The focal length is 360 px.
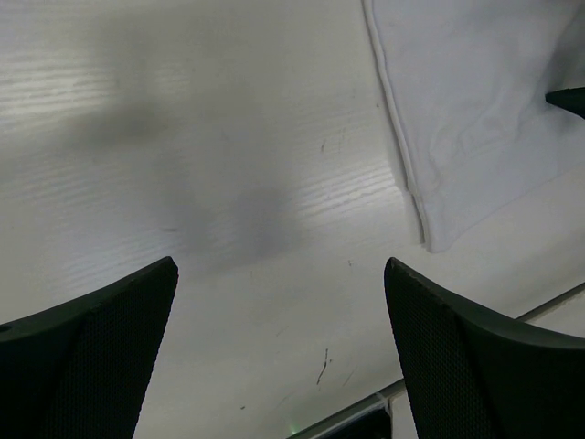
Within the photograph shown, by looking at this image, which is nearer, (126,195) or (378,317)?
(126,195)

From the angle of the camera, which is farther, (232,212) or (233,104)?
(232,212)

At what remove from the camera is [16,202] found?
0.619 feet

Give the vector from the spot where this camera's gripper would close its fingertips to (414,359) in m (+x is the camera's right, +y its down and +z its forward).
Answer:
(0.043, 0.025, -0.040)

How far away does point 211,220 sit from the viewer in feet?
0.773

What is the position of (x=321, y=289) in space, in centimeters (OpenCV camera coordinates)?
(2.3, 5.4, 29.4)

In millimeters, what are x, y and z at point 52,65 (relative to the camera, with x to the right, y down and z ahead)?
(-118, -77, 174)

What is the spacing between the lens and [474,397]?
0.073 m

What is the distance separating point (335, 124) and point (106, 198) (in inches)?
5.97

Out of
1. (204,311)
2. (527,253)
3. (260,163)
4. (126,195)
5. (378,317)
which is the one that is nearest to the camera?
(126,195)

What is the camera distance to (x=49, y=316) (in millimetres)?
84

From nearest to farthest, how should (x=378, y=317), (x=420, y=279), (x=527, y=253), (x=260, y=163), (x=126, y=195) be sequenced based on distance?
(x=420, y=279) → (x=126, y=195) → (x=260, y=163) → (x=378, y=317) → (x=527, y=253)

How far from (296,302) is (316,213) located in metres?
0.075

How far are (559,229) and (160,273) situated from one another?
17.50 inches

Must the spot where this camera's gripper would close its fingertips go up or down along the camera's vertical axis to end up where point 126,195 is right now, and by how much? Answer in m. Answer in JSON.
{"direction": "up", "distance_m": 0.033}

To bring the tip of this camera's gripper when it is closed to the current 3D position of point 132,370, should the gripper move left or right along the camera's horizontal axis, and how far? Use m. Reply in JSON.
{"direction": "left", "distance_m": 0.042}

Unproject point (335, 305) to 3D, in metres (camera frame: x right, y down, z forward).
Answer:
(0.037, 0.070, 0.306)

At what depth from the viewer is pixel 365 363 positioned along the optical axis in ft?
1.152

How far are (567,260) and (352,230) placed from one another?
1.076 feet

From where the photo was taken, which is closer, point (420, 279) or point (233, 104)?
point (420, 279)

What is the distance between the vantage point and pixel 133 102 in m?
0.194

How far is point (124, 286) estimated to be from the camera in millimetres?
107

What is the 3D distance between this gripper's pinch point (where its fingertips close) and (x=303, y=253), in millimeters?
125

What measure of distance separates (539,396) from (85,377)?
93mm

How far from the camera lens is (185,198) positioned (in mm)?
224

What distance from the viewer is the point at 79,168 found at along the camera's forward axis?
0.195 metres

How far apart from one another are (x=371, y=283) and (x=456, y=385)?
235 millimetres
